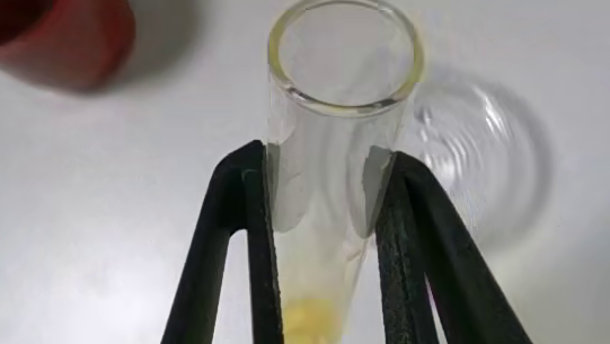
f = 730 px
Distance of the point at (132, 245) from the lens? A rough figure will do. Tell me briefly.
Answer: The range from the camera to the point at (132, 245) is 0.39 m.
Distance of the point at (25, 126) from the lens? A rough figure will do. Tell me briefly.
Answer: The range from the camera to the point at (25, 126) is 0.42 m.
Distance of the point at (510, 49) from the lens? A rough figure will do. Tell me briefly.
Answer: The range from the camera to the point at (510, 49) is 0.38 m.
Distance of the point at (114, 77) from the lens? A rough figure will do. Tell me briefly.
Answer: The range from the camera to the point at (114, 77) is 0.41 m.
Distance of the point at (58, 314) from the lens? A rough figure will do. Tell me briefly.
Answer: The range from the camera to the point at (58, 314) is 0.39 m.
